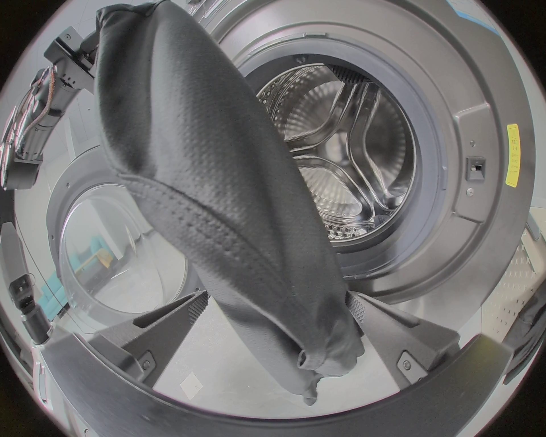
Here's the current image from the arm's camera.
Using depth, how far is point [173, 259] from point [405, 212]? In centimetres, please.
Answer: 41.1 cm
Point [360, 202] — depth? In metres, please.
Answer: 0.423 m
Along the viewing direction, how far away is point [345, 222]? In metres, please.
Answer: 0.483 m
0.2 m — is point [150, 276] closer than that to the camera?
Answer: no
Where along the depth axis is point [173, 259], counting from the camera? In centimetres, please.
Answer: 26.7 cm
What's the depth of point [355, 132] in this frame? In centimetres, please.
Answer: 31.6 cm
